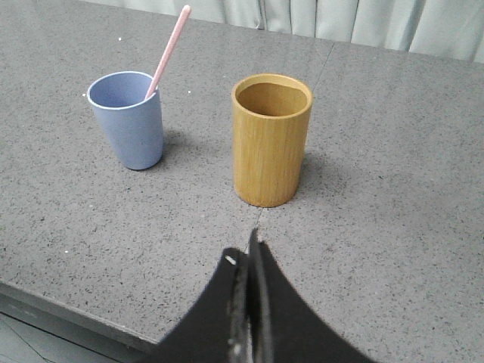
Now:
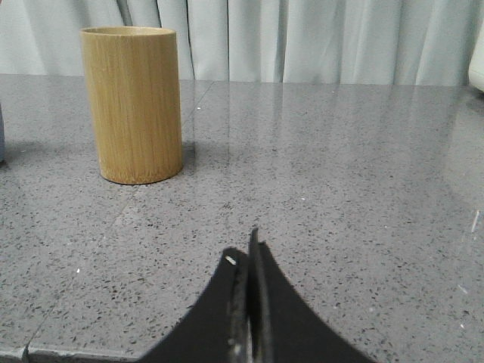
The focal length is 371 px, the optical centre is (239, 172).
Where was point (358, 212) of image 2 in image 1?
[439, 280]
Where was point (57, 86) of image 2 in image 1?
[187, 39]
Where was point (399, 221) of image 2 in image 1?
[472, 300]
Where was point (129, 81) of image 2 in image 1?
[268, 146]
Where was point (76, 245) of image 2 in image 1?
hidden
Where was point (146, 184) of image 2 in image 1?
[267, 208]
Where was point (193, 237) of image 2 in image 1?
[302, 281]
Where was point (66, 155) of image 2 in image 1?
[205, 156]
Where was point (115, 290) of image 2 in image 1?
hidden
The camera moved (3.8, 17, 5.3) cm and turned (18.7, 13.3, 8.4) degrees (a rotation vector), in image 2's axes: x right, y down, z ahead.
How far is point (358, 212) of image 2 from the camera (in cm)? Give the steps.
Match in image 1: (439, 280)
Lens distortion: small
Without the rotation = (439, 280) rotated by (-18.7, -13.3, -8.4) degrees = (381, 383)
Shift in y = 383 - 212 = 171 px
Pixels from centre = 383 - 172 = 211 px
Depth = (focal length * move down - pixels from centre * move ahead) / shift = (371 * 17 - 211 * 5.3) / 171 = (6307 - 1118.3) / 171 = 5188.7 / 171 = 30.3 cm
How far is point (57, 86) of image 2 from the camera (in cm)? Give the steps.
Match in image 1: (187, 39)
Lens distortion: small
Without the rotation = (187, 39) rotated by (-18.7, -13.3, -8.4) degrees = (89, 177)
Shift in y = 177 - 86 = 91 px
Pixels from centre = 177 - 172 = 5 px
Depth = (focal length * move down - pixels from centre * move ahead) / shift = (371 * 17 - 5 * 5.3) / 91 = (6307 - 26.5) / 91 = 6280.5 / 91 = 69.0 cm
